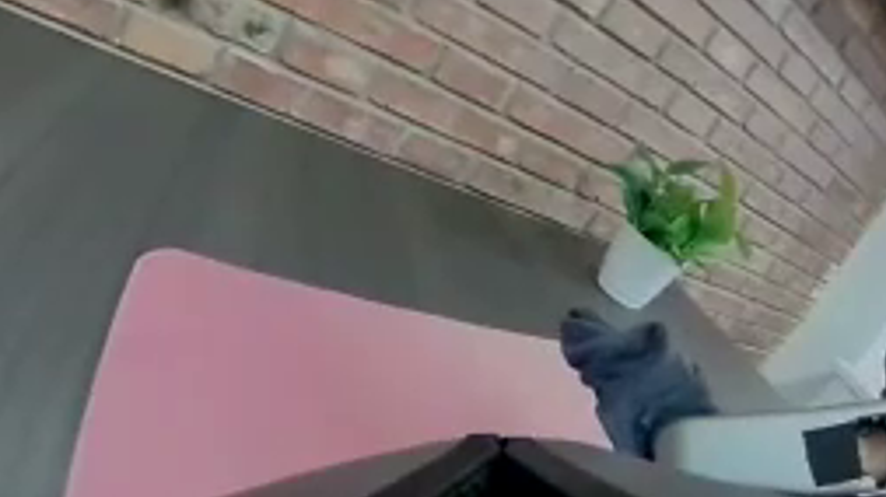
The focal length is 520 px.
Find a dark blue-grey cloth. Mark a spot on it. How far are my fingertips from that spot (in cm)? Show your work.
Where the fingertips would meet: pixel (538, 428), depth: about 11.0 cm
Dark blue-grey cloth: pixel (646, 386), depth: about 20.7 cm
Forward = object depth - fingertip depth = 20.7 - 11.0 = 9.7 cm
Right of the fingertips: about 5.2 cm
Down from the fingertips: about 3.0 cm
Straight-line distance = sqrt(forward^2 + right^2 + down^2) = sqrt(9.7^2 + 5.2^2 + 3.0^2) = 11.4 cm
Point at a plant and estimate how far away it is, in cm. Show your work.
Location: (684, 211)
Edge pixels: (672, 162), (698, 267)
Apparent size = sqrt((698 - 672)^2 + (267 - 162)^2) = 108 px
Physical size: about 14.5 cm
Distance from the camera = focal length * physical size / apparent size = 520 * 14.5 / 108 = 69.8 cm
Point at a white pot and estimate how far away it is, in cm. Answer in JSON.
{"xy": [639, 267], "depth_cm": 67.9}
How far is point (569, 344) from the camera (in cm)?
24.6
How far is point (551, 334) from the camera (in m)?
0.524
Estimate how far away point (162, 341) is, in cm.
26.1
